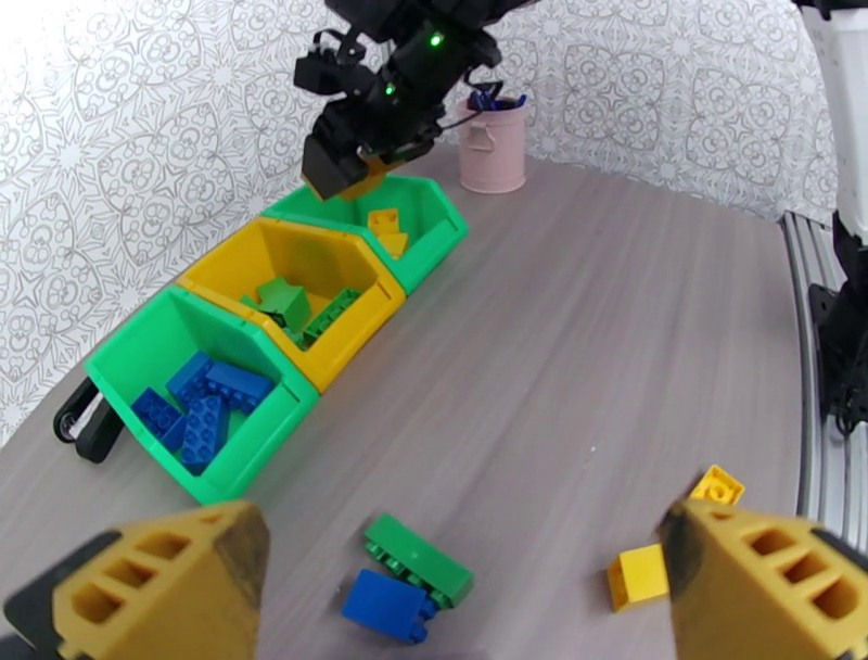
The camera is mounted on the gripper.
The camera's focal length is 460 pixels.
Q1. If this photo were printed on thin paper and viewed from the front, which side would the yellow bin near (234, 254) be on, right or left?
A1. Left

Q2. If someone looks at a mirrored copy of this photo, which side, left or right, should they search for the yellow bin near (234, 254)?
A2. Right

